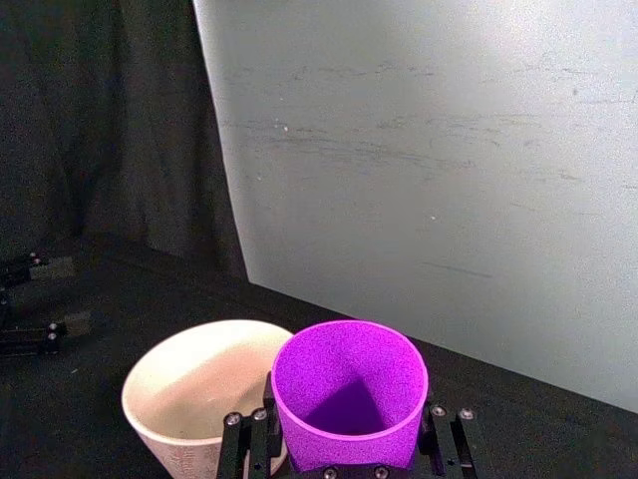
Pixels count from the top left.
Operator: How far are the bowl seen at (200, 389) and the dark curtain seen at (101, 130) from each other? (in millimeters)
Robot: 666 millimeters
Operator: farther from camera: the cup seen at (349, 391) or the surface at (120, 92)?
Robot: the surface at (120, 92)
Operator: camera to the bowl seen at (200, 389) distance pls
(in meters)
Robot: 0.339 meters
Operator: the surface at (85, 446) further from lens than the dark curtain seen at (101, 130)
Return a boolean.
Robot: false
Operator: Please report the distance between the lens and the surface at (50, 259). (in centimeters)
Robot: 36.3 centimeters
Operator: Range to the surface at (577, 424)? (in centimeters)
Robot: 32.5 centimeters
